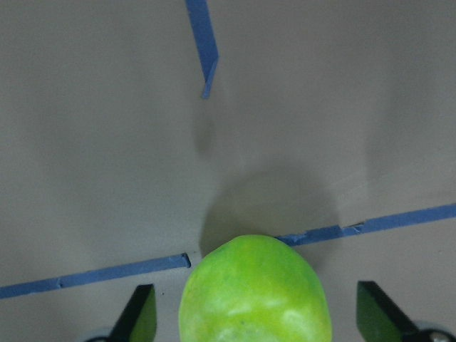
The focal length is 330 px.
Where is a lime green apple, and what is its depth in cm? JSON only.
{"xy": [254, 291], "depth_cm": 15.3}
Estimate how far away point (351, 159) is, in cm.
18.6
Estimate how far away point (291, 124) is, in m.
0.179
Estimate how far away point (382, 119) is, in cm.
17.7
